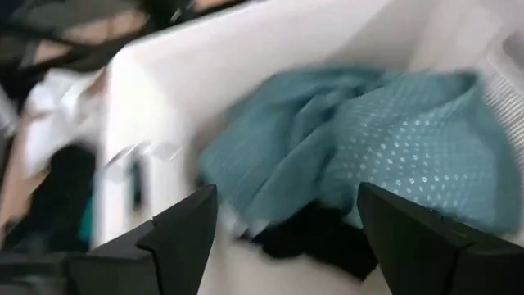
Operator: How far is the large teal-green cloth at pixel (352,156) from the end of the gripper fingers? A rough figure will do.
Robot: ~0.15 meters
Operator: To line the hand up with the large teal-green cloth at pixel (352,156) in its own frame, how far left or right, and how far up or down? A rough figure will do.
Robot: right 0.07 meters and down 0.04 meters
